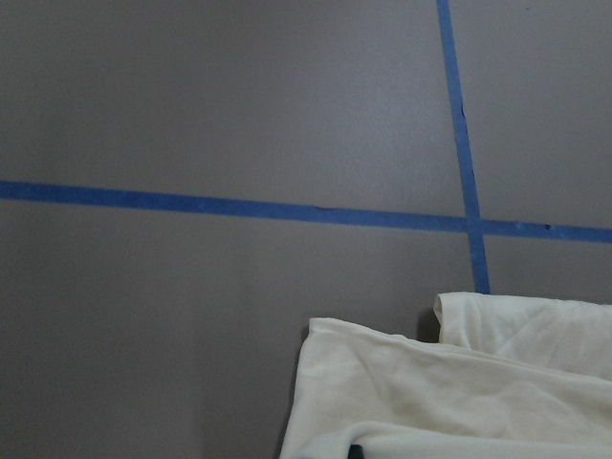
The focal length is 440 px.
Input: I want to know how far point (572, 234) is from the camera. [inches] Just the number.
Output: 11.4
Input: How much distance lies between the cloth at (449, 383) and point (99, 281), point to point, in inches? Just the number.
Output: 7.4
Input: What's the depth to point (99, 281), in inches? Just the number.
Output: 8.9
Input: Let me know the depth of the cloth at (449, 383). [inches] Just the number.
Output: 9.1
Input: Give me the depth of point (530, 370). [inches] Just the number.
Output: 9.5
